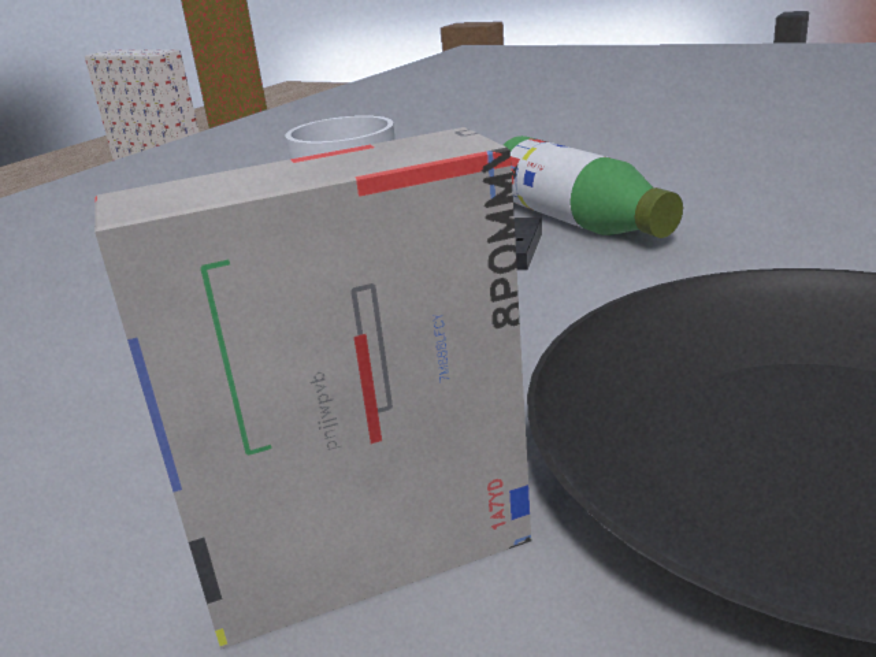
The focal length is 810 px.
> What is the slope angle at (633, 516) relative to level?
about 29 deg
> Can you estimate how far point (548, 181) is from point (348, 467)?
about 36 centimetres
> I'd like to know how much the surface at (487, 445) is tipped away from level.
about 90 deg
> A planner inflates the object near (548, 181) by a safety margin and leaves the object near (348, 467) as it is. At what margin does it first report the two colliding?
about 25 centimetres
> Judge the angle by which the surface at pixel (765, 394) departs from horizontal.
about 0 deg
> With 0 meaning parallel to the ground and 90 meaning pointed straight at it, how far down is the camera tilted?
about 27 deg
